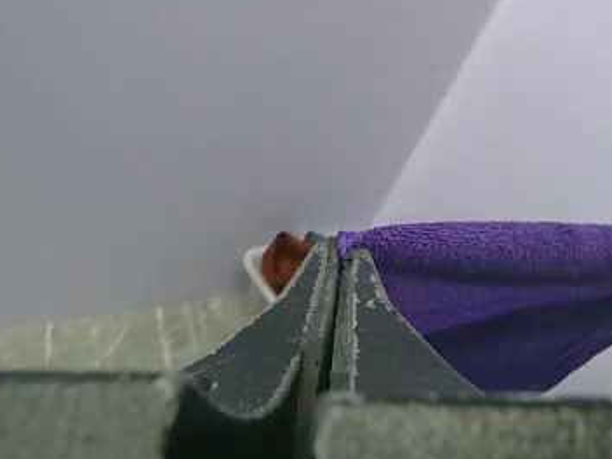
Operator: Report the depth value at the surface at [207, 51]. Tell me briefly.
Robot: Roughly 29.2 in.
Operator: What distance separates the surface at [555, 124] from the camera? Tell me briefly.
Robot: That's 34.8 in.
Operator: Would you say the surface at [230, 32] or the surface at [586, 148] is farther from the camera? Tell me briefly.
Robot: The more distant is the surface at [586, 148].
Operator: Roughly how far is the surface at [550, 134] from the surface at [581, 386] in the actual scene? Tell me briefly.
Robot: 13.2 in
